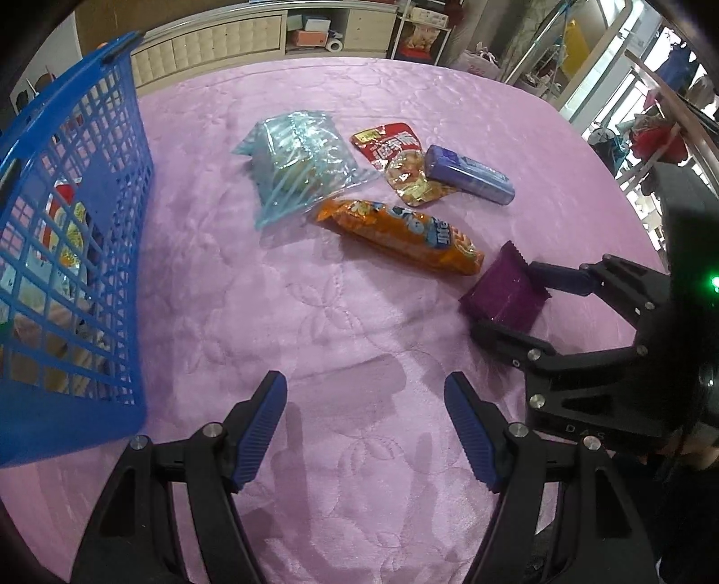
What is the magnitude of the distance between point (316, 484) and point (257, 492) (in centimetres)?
3.2

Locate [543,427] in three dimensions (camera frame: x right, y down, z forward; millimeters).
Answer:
(83, 58, 97)

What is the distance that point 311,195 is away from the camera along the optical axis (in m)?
0.160

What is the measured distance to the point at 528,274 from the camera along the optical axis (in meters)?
0.181

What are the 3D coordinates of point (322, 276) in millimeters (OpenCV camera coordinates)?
(-24, -14, 157)

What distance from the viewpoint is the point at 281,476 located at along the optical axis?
0.114m

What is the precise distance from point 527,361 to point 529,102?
0.557 meters

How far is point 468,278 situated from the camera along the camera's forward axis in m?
0.176

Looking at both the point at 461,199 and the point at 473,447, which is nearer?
the point at 473,447

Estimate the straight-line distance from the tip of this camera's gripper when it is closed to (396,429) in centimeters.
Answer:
3.8

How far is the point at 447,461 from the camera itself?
131 millimetres

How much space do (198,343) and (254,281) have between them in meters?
0.048

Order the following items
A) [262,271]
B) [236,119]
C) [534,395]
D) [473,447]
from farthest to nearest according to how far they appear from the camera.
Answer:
[236,119], [262,271], [534,395], [473,447]

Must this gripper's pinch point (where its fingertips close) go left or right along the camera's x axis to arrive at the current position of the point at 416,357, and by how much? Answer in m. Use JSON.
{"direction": "right", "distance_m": 0.030}

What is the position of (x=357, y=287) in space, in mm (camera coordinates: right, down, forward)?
(-3, -8, 159)

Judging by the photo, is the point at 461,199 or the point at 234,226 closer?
the point at 234,226

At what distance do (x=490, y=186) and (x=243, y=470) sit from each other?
238 mm

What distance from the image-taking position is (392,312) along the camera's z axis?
0.157 metres

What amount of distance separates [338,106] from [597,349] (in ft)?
1.127

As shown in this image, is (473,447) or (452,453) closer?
(473,447)

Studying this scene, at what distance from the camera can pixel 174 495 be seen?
0.095 m

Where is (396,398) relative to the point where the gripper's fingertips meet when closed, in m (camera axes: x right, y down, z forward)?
(0.018, 0.017, 0.009)

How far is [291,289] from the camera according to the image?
0.151m

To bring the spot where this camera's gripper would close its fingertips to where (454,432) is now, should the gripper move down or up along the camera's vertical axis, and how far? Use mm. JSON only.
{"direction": "down", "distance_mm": 40}

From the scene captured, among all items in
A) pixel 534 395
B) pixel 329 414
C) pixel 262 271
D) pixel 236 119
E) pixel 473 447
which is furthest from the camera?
pixel 236 119

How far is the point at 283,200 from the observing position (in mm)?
156

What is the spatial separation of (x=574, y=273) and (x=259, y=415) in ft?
0.665
